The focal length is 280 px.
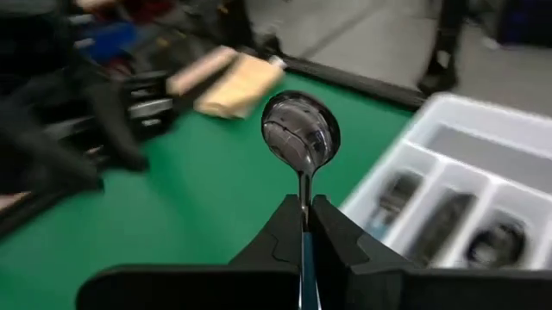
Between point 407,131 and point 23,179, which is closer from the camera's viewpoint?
point 23,179

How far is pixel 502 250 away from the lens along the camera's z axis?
29.7 centimetres

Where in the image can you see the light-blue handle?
(304, 250)

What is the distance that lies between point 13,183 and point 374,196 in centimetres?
37.0

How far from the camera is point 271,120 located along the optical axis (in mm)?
110

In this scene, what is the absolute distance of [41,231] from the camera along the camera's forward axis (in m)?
0.502

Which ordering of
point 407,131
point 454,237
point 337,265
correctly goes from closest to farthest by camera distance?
point 337,265, point 454,237, point 407,131

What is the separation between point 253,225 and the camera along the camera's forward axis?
1.366ft

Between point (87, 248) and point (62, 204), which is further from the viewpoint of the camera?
point (62, 204)

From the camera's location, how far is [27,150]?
0.521ft

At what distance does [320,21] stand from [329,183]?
2946mm

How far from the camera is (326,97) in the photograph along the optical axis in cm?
59.4

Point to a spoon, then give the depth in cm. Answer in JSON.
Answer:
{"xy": [300, 130], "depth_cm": 10.5}

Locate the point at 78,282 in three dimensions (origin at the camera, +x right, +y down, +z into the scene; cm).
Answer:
(-29.5, 18.8, 41.1)

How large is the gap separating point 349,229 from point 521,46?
2.618 m

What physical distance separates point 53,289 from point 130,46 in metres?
2.405

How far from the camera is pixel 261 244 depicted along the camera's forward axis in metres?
0.065

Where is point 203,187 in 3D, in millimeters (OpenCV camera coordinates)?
(-129, 54, 493)

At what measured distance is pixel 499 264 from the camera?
0.951 ft
